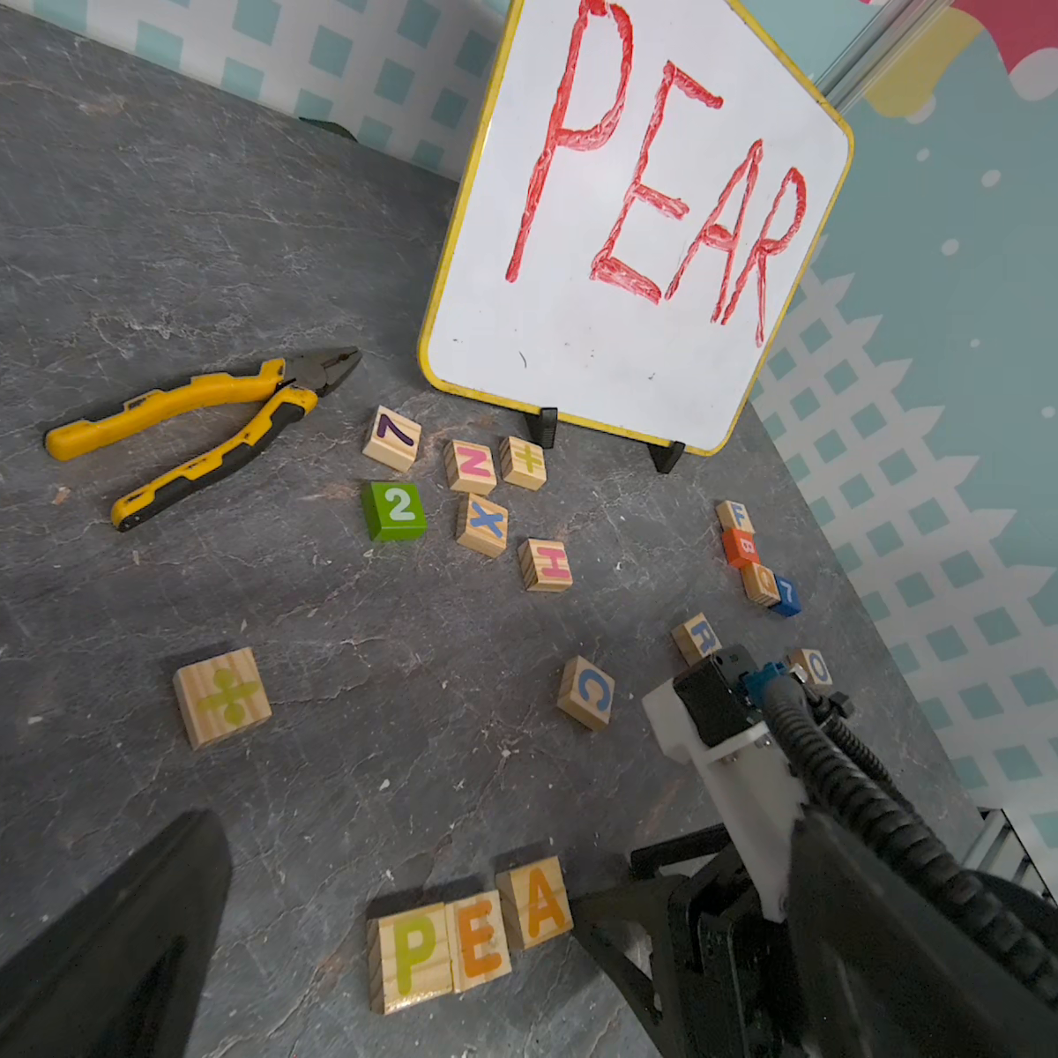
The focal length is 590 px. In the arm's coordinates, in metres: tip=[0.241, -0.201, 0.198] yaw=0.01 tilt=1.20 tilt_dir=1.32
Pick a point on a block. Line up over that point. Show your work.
Block: at (221, 703)
Going straight down, the gripper lands at: (228, 933)
Offset right in the picture ≈ -0.025 m
Offset up in the picture ≈ 0.071 m
Picture right, in the arm's axes = (cos(yaw), sin(yaw)) = (cos(0.01), sin(0.01)) = (1.000, 0.010)
Picture up, in the arm's axes = (-sin(yaw), cos(yaw)) = (-0.010, 1.000)
Move = offset right × picture right + offset up × picture up = -0.025 × (1.000, 0.010) + 0.071 × (-0.010, 1.000) = (-0.026, 0.071) m
Goal = tip + move = (0.241, -0.201) + (-0.026, 0.071) = (0.215, -0.130) m
Distance to move = √((-0.026)² + 0.071²) = 0.076 m
Lined up before moving (within 0.02 m)? 0.076 ≥ 0.02, so no
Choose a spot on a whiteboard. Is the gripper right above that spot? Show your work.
Whiteboard: at (562, 321)
Going straight down, the gripper lands at: (228, 933)
Offset right in the picture ≈ 0.117 m
Offset up in the picture ≈ 0.340 m
Picture right, in the arm's axes = (cos(yaw), sin(yaw)) = (cos(0.01), sin(0.01)) = (1.000, 0.010)
Picture up, in the arm's axes = (-sin(yaw), cos(yaw)) = (-0.010, 1.000)
Move = offset right × picture right + offset up × picture up = 0.117 × (1.000, 0.010) + 0.340 × (-0.010, 1.000) = (0.114, 0.341) m
Goal = tip + move = (0.241, -0.201) + (0.114, 0.341) = (0.355, 0.140) m
Distance to move = √(0.114² + 0.341²) = 0.360 m
Lined up (within 0.02 m)? 0.360 ≥ 0.02, so no
